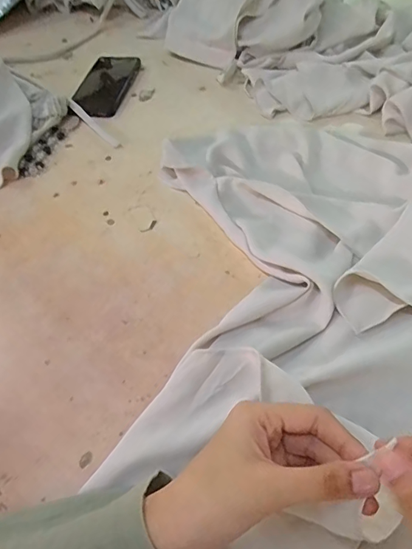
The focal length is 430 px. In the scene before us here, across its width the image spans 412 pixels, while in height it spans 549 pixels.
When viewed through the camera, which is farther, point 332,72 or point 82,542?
point 332,72

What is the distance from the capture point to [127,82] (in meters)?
0.683

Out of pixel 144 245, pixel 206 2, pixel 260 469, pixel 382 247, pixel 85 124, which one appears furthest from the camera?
pixel 206 2

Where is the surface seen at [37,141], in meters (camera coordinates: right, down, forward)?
(-0.229, -0.181, 0.587)

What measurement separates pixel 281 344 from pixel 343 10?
0.581 m

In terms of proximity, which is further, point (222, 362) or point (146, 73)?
point (146, 73)

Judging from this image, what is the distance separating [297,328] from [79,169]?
35.8 centimetres

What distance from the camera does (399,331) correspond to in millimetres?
360

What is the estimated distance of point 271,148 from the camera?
552 millimetres

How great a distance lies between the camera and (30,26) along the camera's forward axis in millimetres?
807

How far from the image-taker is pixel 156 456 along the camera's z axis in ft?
1.047

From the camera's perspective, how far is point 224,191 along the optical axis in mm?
507

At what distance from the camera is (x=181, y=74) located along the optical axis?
0.689m

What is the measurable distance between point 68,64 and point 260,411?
27.29 inches

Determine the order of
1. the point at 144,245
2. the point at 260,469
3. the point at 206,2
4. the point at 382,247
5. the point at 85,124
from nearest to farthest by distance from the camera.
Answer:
1. the point at 260,469
2. the point at 382,247
3. the point at 144,245
4. the point at 85,124
5. the point at 206,2

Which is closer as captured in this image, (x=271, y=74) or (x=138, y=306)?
(x=138, y=306)

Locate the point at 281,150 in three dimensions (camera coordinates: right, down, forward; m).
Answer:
(0.095, -0.157, 0.547)

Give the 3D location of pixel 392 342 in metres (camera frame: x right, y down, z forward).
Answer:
(0.154, 0.056, 0.355)

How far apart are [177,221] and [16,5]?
1.960ft

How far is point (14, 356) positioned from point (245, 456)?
0.263 meters

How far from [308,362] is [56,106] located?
50.3 cm

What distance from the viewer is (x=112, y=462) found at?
1.059 ft

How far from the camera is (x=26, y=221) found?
0.509m
